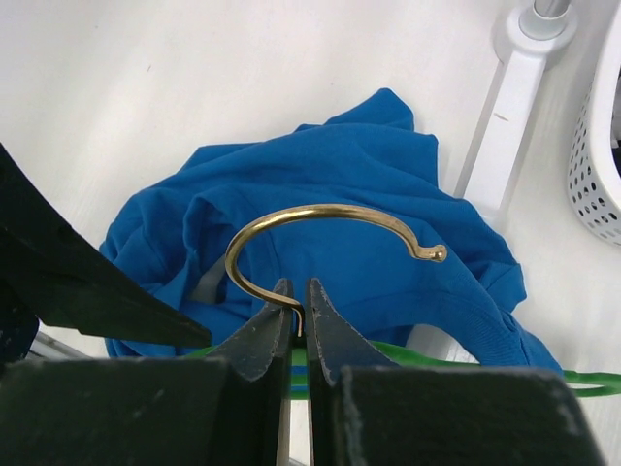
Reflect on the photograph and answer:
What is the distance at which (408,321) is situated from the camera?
283 millimetres

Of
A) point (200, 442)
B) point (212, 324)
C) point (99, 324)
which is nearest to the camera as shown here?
point (200, 442)

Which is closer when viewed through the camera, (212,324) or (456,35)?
(212,324)

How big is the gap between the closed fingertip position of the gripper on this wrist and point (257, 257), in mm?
159

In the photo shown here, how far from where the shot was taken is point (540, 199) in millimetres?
310

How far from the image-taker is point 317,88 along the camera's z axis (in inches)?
14.03

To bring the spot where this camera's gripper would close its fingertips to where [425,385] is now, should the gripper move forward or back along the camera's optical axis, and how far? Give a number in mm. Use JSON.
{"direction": "back", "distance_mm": 116}

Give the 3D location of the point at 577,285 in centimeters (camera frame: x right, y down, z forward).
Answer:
(20.8, 3.9, 29.3)

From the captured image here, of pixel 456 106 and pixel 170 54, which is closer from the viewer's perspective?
pixel 456 106

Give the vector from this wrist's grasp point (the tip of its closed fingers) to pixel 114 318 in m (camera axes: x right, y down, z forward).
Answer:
(-0.080, 0.015, 0.013)

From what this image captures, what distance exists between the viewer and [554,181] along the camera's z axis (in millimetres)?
311

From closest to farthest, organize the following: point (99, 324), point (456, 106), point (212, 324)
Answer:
point (99, 324), point (212, 324), point (456, 106)

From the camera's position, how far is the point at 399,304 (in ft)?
0.952

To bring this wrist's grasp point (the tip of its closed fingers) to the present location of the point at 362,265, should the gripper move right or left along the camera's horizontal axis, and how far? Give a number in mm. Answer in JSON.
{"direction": "right", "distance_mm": 44}

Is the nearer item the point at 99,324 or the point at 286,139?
the point at 99,324

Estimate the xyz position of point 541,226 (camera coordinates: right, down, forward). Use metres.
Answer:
(0.187, -0.008, 0.305)

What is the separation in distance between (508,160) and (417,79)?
112mm

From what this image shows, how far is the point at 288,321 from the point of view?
100 millimetres

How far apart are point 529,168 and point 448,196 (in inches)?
3.02

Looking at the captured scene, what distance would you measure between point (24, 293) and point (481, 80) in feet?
1.195

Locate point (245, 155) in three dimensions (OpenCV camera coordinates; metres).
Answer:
(-0.053, -0.066, 0.313)

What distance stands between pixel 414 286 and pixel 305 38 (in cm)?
26.0

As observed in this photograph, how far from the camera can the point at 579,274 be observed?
294 millimetres

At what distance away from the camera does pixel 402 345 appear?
11.79 inches

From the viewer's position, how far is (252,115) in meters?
0.360

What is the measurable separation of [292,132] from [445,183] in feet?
0.465

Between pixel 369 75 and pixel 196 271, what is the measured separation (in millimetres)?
235
